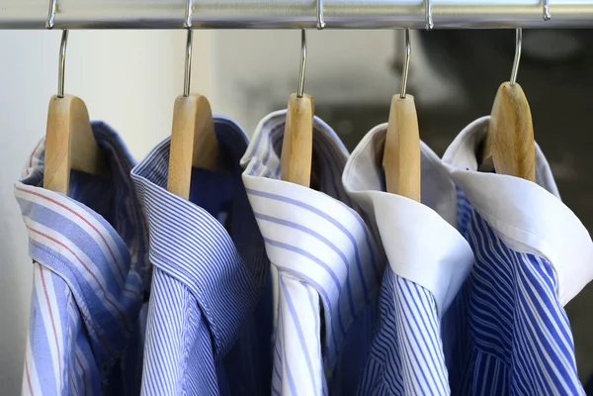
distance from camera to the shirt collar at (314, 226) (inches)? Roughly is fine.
~33 inches.

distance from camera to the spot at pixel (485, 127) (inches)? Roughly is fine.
~38 inches.

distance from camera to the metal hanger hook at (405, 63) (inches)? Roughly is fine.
~35 inches.

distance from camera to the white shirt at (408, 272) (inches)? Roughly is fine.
~32 inches.

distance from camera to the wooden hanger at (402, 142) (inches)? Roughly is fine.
~33 inches.

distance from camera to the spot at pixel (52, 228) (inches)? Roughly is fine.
~34 inches.

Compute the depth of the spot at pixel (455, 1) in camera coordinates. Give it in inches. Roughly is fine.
~33 inches.

